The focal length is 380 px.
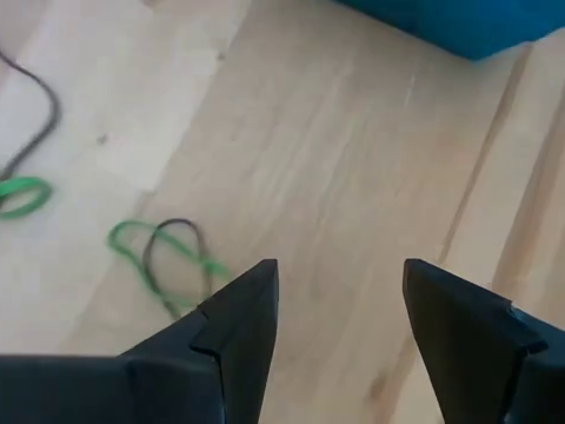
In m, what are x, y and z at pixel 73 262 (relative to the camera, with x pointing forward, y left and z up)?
(0.217, 0.115, -0.028)

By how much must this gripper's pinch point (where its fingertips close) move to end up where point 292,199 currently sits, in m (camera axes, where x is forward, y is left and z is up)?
(0.132, 0.011, 0.028)

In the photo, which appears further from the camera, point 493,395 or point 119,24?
point 119,24

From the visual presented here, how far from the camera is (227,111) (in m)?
0.24

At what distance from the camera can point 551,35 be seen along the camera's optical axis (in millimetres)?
284

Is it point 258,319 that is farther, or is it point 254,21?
point 254,21

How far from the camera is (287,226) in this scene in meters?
0.24

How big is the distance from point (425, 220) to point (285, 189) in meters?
0.10

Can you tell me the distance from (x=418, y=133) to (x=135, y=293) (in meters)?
0.21

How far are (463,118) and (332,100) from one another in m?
0.10

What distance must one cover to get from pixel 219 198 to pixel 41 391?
198 mm

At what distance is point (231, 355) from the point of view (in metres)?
0.06

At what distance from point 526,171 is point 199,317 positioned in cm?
28.9

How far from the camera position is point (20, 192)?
0.700 ft

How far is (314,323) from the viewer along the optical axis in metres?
0.24

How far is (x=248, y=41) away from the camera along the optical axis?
23.9cm

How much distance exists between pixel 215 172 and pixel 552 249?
25.6 cm

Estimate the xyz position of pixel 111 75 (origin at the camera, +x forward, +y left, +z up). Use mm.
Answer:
(224, 98, 78)

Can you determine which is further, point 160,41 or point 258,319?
point 160,41

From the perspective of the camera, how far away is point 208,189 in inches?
9.12

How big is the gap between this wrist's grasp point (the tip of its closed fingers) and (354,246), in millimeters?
142

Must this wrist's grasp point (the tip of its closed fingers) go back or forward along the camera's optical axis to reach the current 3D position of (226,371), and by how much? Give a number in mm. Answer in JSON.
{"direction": "back", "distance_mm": 47}

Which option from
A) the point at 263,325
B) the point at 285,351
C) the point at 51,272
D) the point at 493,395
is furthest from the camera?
the point at 285,351

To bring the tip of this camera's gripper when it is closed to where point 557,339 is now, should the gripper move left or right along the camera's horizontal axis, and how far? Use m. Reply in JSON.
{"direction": "right", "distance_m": 0.028}

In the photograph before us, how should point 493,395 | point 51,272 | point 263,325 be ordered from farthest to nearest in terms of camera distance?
1. point 51,272
2. point 263,325
3. point 493,395

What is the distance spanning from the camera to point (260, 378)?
85mm

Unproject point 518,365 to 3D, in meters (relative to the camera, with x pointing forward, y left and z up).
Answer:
(0.056, -0.036, -0.024)
